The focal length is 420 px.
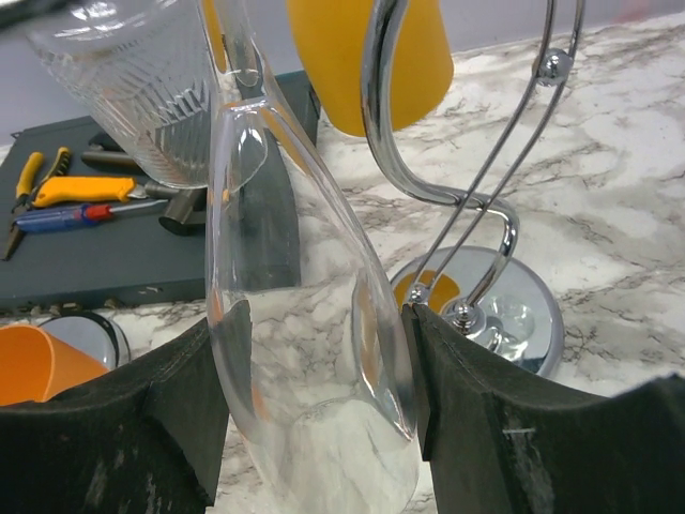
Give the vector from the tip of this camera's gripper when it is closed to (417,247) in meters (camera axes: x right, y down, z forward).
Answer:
(0.074, -0.031, 0.249)

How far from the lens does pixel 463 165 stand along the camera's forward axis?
437 millimetres

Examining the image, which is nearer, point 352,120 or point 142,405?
point 142,405

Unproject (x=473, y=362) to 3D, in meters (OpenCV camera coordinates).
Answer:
(0.028, 0.022, 0.091)

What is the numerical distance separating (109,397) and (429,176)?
1.331 feet

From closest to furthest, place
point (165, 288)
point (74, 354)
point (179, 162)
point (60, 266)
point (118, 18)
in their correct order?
point (118, 18)
point (179, 162)
point (74, 354)
point (165, 288)
point (60, 266)

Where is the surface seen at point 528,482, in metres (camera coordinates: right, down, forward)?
(0.027, 0.033, 0.061)

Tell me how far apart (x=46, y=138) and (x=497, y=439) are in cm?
69.6

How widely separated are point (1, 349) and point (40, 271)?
0.228 m

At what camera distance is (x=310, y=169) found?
0.097 meters

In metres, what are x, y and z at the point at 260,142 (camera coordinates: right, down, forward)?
(-0.018, -0.025, 0.089)

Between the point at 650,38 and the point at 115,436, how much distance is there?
624mm

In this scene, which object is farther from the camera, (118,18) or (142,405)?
(118,18)

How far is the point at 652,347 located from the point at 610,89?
0.290m

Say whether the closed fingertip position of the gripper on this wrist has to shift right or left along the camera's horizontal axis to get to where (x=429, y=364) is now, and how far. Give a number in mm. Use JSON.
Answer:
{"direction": "right", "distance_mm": 29}

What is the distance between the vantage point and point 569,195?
0.390 meters

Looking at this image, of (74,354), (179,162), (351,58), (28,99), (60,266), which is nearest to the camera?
(179,162)

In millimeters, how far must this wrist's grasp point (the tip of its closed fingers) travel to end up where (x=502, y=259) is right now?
173

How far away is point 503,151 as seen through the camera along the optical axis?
1.426 ft

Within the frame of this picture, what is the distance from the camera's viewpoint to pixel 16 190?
505mm

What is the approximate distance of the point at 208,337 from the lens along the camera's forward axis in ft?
0.372

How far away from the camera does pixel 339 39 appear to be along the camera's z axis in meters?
0.207

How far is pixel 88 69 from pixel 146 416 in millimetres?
102

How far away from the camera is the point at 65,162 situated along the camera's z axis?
0.523 metres

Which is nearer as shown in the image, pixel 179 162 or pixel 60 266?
pixel 179 162

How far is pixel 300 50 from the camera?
228mm

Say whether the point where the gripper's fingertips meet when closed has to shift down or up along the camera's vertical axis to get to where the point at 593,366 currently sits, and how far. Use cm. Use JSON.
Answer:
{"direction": "down", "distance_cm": 6.0}
